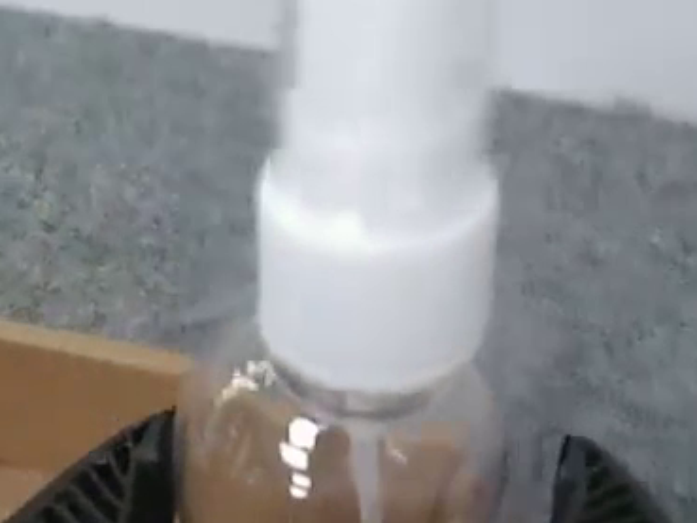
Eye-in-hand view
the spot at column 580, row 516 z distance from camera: 105 millimetres
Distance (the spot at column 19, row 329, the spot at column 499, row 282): 134 millimetres
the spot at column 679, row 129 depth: 295 millimetres
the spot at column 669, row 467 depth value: 205 millimetres
